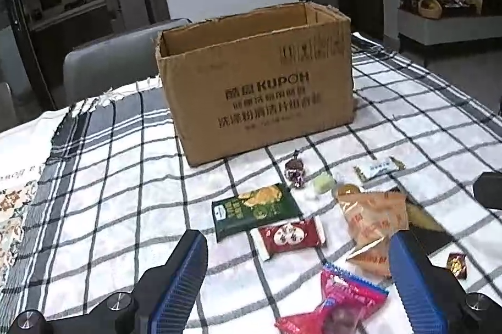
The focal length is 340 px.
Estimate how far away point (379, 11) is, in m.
2.807
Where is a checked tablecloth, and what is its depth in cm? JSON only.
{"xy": [148, 171], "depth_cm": 42.6}
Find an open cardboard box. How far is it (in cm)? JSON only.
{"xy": [258, 89], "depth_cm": 39.1}
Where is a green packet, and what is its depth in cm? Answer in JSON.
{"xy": [255, 210], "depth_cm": 33.7}
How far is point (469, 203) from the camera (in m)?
0.323
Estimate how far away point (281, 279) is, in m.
0.279
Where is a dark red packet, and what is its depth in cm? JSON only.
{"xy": [294, 237], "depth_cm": 29.6}
